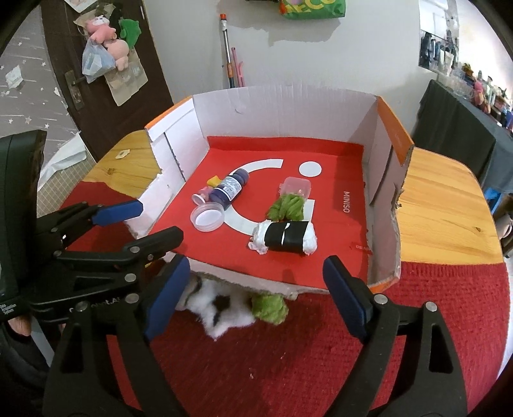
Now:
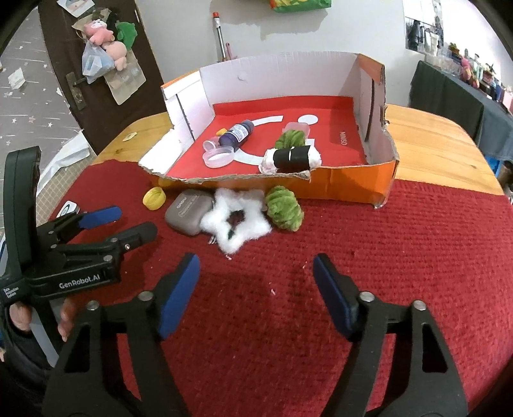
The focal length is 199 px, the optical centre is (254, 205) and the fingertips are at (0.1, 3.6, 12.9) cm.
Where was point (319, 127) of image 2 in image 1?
[322, 182]
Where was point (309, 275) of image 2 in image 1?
[285, 366]
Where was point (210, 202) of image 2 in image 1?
[196, 282]
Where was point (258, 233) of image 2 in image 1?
[241, 323]
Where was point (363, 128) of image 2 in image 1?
[370, 190]
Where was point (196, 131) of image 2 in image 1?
[187, 171]
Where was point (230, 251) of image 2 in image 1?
[214, 336]
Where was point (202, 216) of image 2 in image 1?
[188, 297]
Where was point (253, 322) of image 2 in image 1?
[233, 396]
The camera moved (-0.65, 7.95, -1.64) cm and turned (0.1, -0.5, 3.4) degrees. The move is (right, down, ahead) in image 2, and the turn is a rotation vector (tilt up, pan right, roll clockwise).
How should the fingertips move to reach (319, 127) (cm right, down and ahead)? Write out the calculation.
Same point in image 1: (322, 182)
Lens distortion: too large to triangulate
Estimated depth ≈ 26.6 cm
Right of the camera ≈ 9.6 cm
Down from the camera ≈ -11.5 cm
From the fingertips = (right, down, depth) - fingertips = (9.6, -11.5, 26.6) - (0.1, 3.6, 12.9) = (9.5, -15.1, 13.7) cm
Between the fingers? no
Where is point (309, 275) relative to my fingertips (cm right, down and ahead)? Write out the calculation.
Same point in image 1: (285, 366)
Lens distortion: too large to triangulate
Estimated depth ≈ 14.0 cm
Right of the camera ≈ 4.1 cm
Down from the camera ≈ 5.4 cm
From the fingertips = (right, down, depth) - fingertips = (4.1, 5.4, 14.0) - (0.1, 3.6, 12.9) = (4.0, 1.8, 1.1) cm
Between the fingers? no
